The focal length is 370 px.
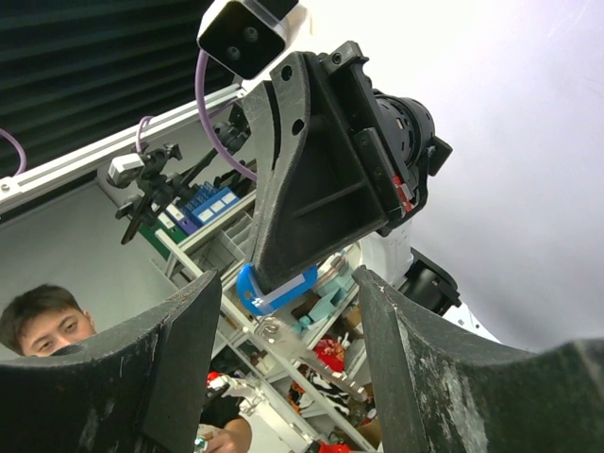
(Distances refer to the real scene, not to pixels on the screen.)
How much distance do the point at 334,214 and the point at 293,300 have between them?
256.5 centimetres

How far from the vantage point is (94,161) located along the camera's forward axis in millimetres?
630

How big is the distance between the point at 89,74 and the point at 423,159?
289.7cm

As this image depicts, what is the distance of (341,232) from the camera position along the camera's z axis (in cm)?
18.4

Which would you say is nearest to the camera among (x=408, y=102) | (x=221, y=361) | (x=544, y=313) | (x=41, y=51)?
(x=408, y=102)

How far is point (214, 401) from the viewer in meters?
1.044

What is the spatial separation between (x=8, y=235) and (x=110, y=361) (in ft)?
11.036

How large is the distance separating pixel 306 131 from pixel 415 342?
0.407 feet

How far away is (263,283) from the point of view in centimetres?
14.5

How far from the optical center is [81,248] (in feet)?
9.180

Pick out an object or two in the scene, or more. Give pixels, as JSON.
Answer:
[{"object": "silver key", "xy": [300, 344]}]

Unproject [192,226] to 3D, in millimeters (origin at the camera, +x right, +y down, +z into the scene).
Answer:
(-699, -16, 2300)

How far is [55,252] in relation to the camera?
8.941 feet

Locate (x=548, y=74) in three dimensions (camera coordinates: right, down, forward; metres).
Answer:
(0.351, -0.222, 0.526)

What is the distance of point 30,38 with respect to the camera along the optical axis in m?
2.062

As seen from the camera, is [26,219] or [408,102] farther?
[26,219]

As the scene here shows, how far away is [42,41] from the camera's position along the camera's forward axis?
212.4cm
